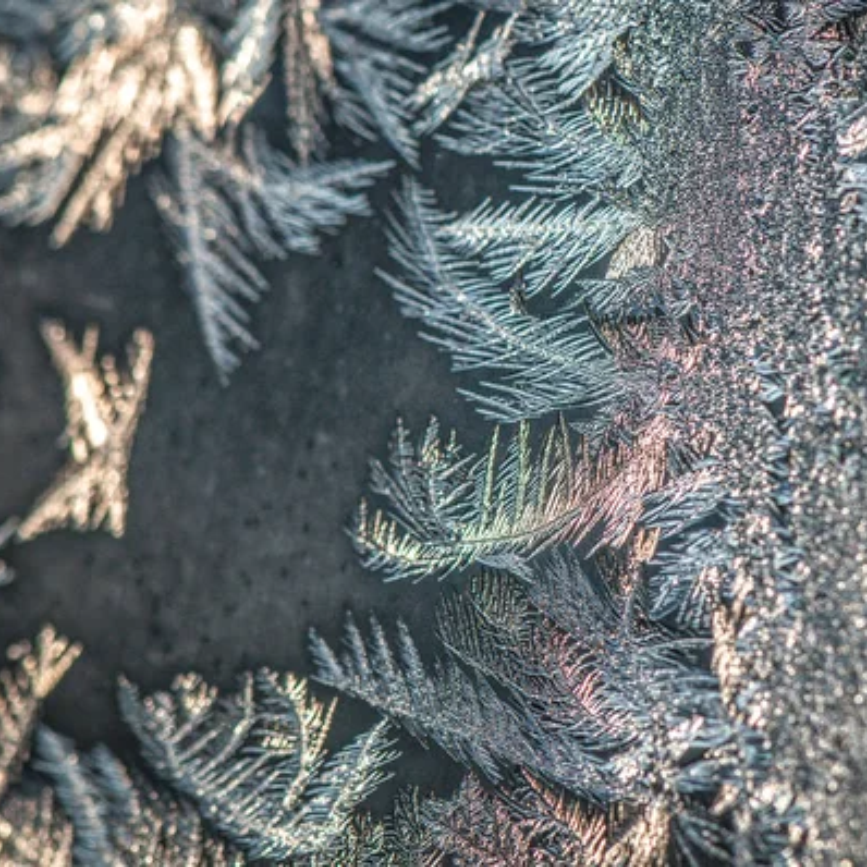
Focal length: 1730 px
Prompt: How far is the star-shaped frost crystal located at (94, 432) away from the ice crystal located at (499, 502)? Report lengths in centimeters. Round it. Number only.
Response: 2

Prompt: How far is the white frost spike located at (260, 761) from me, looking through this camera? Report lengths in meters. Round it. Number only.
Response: 0.08

